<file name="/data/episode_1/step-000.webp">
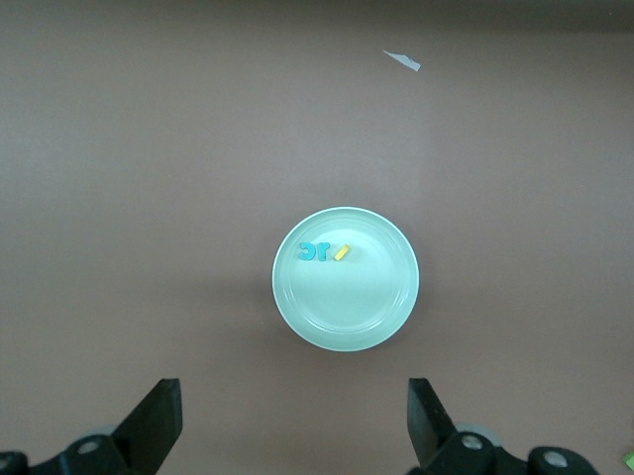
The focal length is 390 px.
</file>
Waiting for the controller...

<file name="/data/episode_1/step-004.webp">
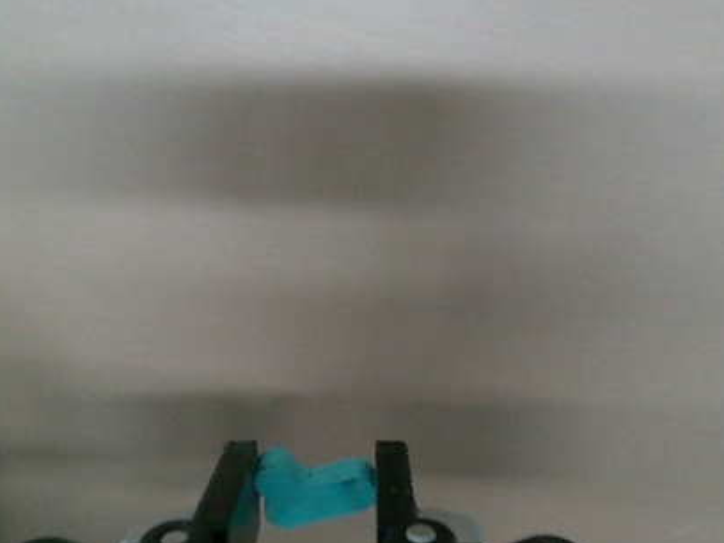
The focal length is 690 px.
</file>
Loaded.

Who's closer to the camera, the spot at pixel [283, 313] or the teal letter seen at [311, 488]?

the teal letter seen at [311, 488]

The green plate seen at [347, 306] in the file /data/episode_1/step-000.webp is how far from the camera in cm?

53.9 centimetres

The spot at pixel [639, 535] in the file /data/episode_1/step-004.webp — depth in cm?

20.6 centimetres

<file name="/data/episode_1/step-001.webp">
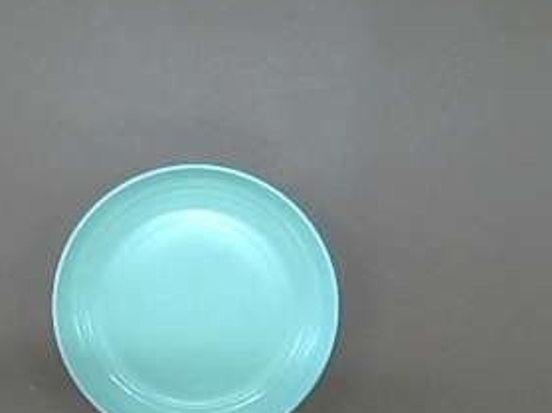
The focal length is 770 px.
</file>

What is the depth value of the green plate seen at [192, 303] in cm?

54.2 centimetres

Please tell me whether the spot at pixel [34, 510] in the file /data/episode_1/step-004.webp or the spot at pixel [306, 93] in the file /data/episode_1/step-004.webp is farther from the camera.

the spot at pixel [34, 510] in the file /data/episode_1/step-004.webp

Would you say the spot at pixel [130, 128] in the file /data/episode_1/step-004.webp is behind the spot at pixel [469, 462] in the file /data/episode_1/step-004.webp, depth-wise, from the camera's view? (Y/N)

N

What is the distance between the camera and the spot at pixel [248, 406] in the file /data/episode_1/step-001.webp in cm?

53.7 centimetres

